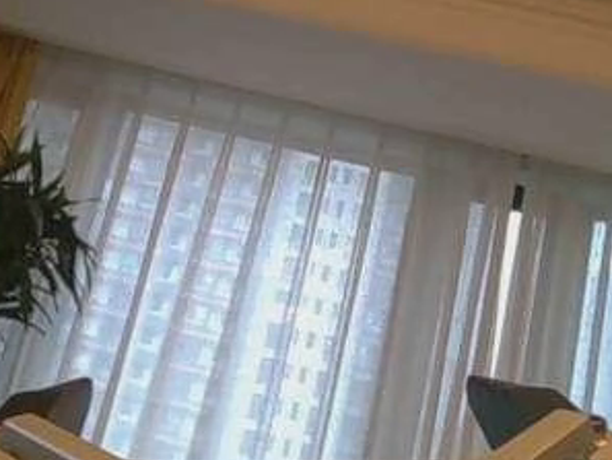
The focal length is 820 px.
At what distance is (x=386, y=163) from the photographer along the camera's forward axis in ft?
10.566

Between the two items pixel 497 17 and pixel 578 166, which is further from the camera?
pixel 578 166

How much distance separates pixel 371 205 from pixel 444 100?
615 mm

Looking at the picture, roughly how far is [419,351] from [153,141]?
51.15 inches

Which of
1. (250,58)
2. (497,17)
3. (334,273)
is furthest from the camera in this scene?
(334,273)

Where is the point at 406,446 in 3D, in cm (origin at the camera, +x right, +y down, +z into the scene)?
(35.2, 76.9, 294.4)

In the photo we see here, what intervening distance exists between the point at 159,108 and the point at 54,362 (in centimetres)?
106.2

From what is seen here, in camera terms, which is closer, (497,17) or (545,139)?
(497,17)

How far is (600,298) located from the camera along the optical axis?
3200 millimetres

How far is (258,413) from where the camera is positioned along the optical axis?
2.960m

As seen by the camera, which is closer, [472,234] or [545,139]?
[545,139]

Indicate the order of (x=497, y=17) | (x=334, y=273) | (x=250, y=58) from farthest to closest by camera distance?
(x=334, y=273), (x=250, y=58), (x=497, y=17)

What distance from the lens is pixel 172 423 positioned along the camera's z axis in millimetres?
2923

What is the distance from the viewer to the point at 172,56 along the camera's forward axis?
2.829m

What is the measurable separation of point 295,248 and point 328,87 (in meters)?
0.648

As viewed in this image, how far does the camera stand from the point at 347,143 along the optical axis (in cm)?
322.5

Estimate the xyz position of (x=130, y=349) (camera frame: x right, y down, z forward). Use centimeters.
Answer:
(-65.1, 44.3, 297.5)

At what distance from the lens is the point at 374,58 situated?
2.509m

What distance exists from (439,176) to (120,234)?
1.262 metres

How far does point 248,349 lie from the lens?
3.009 metres

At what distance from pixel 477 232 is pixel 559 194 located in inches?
14.85

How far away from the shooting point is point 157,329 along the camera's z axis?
2998 mm

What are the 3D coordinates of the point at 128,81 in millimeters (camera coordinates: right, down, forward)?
(-718, -598, 3215)
